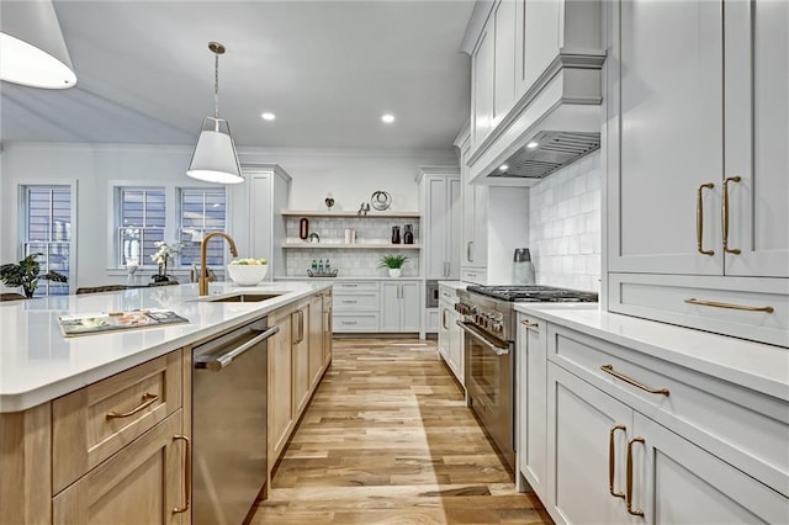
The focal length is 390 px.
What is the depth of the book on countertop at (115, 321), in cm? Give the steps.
Endpoints: (59, 327), (183, 316)
True size ~ 34.6 cm
Size in pixels = sqrt((183 - 59)**2 + (327 - 316)**2) = 124 px
Depth = focal length * true size / size in pixels = 390 * 34.6 / 124 = 108.8 cm
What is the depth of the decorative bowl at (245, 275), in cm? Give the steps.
Endpoints: (227, 271), (266, 274)
True size ~ 28.6 cm
Size in pixels = sqrt((266 - 227)**2 + (274 - 271)**2) = 39 px
Depth = focal length * true size / size in pixels = 390 * 28.6 / 39 = 286.0 cm
